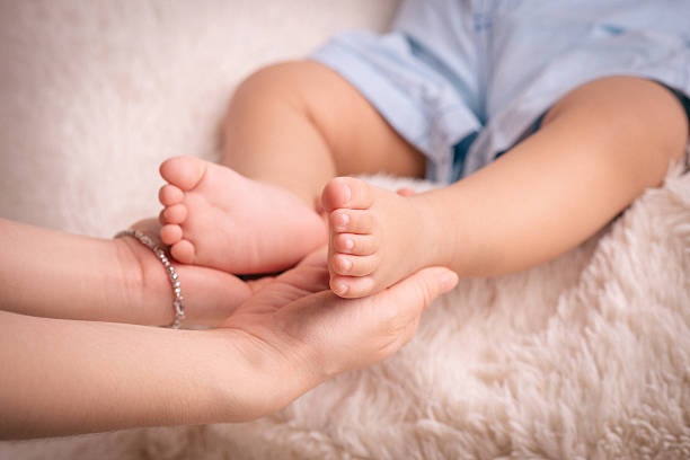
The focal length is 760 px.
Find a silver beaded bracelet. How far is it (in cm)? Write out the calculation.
Location: (168, 268)
Opposite edges: (138, 230), (184, 318)
Apparent size = √((184 - 138)² + (318 - 230)²) = 99 px
Real size ≈ 5.3 cm
Distance from the camera = focal length × real size / apparent size = 760 × 5.3 / 99 = 40.7 cm
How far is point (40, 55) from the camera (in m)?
0.508
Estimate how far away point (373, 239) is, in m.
0.344
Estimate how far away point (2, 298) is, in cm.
36.3
